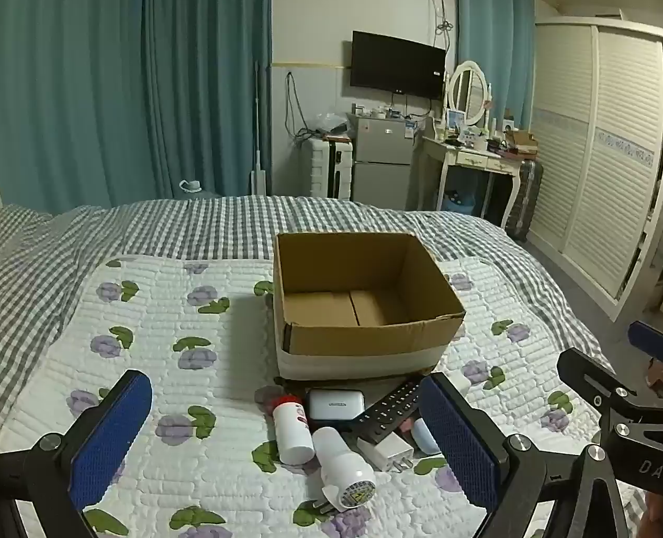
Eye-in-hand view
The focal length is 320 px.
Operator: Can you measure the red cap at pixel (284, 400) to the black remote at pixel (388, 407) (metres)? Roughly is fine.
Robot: Best guess: 0.12 metres.
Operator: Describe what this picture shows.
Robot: Gripper jaws reach over a bed where an empty open box sits behind a group of small items, with a TV, a small fridge and a dressing table across the room.
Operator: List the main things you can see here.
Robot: Box, remote, white bottle, bed, TV, fridge, curtains
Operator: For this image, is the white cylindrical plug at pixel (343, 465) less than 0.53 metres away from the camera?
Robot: Yes
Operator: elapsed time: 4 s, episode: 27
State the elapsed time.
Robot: The elapsed time is 4 s.
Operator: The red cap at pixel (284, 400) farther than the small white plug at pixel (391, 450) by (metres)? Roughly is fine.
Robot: 0.05 metres behind.
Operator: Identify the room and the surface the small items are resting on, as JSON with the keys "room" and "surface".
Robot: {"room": "bedroom", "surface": "bed with a white floral quilted cover"}
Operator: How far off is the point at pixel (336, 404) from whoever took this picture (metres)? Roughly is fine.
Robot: 0.33 metres.
